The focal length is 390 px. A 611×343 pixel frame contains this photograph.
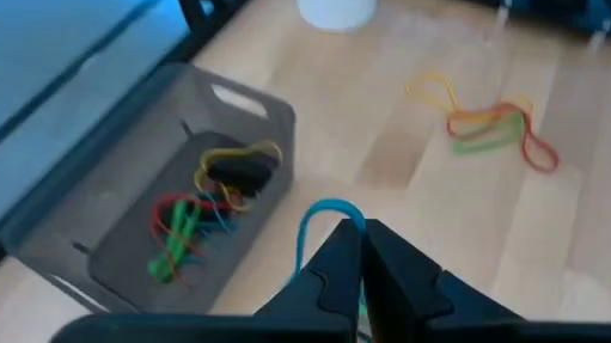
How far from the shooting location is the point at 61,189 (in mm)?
298

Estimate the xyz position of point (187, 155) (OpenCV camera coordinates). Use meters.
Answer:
(-0.118, -0.015, 0.387)

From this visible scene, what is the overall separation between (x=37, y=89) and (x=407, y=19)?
1.816m

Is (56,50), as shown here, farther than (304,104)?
Yes

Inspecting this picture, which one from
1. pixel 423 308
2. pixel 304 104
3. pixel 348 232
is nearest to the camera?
pixel 423 308

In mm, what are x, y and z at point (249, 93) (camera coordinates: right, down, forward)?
(-47, -65, 327)

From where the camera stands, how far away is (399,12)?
19.39 inches

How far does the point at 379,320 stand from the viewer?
0.276 feet

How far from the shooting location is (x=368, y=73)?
439 millimetres

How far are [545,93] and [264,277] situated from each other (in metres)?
0.349

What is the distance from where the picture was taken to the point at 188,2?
0.502m

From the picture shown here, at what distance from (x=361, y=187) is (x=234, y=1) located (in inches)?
12.06

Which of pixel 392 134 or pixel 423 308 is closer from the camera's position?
pixel 423 308

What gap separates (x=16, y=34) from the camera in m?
1.944

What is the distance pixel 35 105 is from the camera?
1627mm

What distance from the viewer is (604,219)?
0.329 m

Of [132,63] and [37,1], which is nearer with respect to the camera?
[132,63]

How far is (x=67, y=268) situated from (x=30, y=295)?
0.050m

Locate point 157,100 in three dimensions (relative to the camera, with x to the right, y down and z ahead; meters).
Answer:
(-0.133, -0.064, 0.351)

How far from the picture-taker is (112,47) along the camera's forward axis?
1834mm

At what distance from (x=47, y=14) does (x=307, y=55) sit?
215.8 centimetres

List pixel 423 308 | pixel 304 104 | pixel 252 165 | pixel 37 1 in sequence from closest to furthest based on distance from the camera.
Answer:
pixel 423 308 < pixel 252 165 < pixel 304 104 < pixel 37 1

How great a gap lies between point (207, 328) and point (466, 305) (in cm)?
4.3
